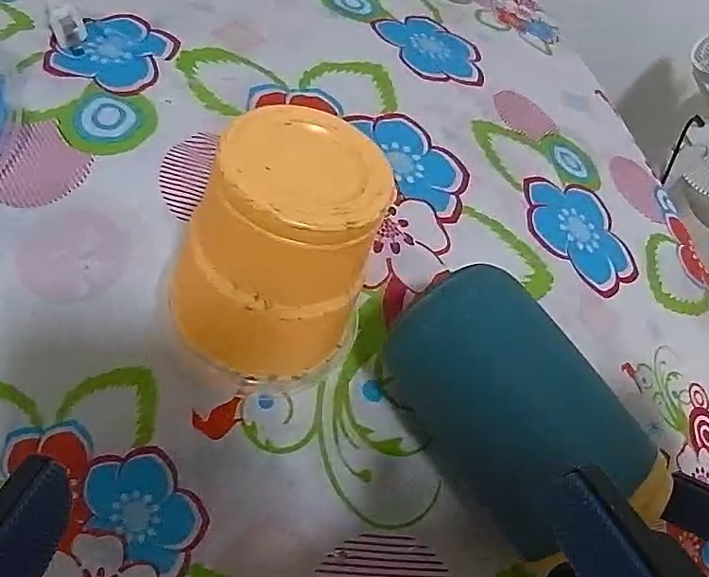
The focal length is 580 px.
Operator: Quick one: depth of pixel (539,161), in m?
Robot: About 0.350 m.
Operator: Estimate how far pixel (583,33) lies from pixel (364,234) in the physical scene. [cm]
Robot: About 68.5 cm.
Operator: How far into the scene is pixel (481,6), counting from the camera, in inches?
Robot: About 18.9 in.
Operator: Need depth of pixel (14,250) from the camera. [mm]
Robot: About 203 mm.
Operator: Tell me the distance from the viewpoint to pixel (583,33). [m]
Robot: About 0.681 m.
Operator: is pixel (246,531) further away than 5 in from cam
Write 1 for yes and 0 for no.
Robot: 1
